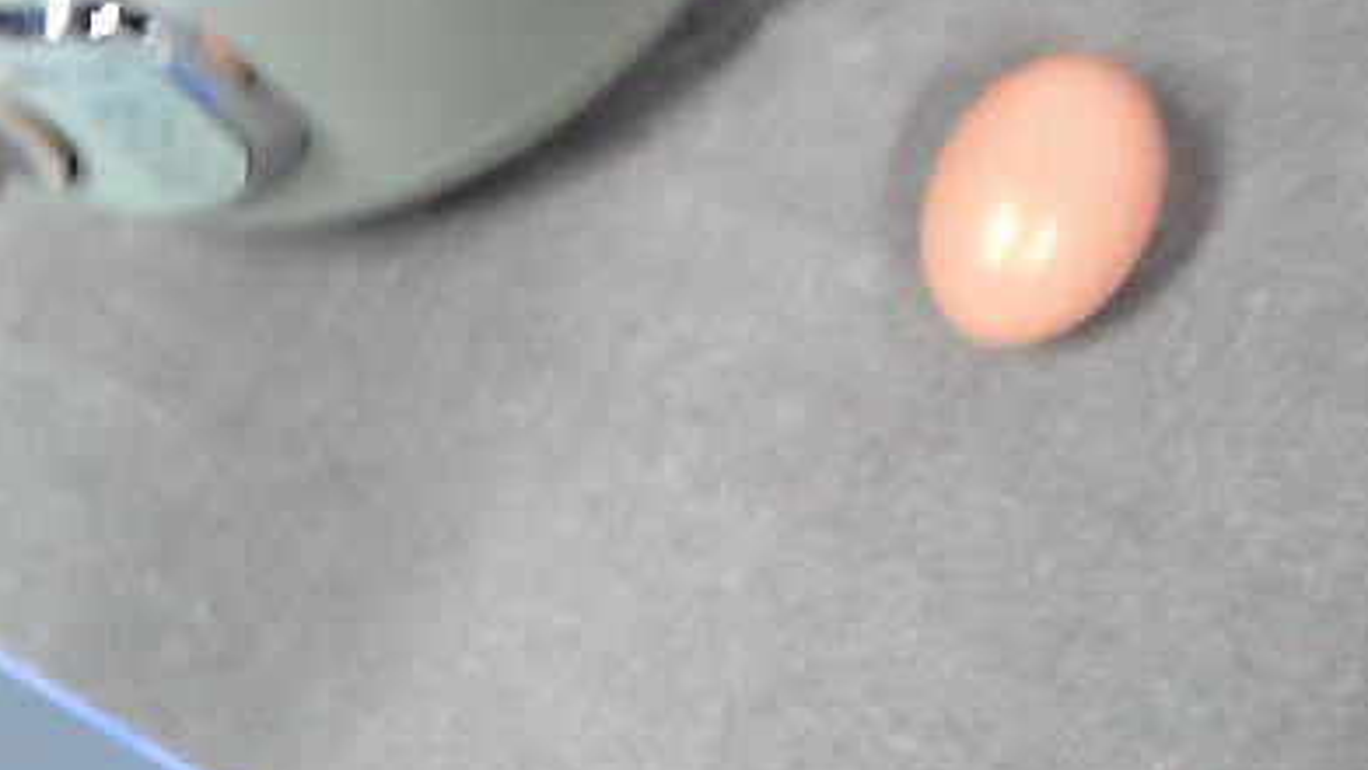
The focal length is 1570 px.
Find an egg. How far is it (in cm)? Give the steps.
Position in the image: (1047, 201)
Edge pixels: (973, 340), (1112, 62)
Apparent size = √((1112 - 973)² + (340 - 62)²) = 311 px
Actual size ≈ 6.0 cm
Depth = focal length × actual size / apparent size = 1570 × 6.0 / 311 = 30.3 cm
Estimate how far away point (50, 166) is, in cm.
33.5
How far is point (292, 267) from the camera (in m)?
0.403
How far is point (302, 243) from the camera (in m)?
0.404
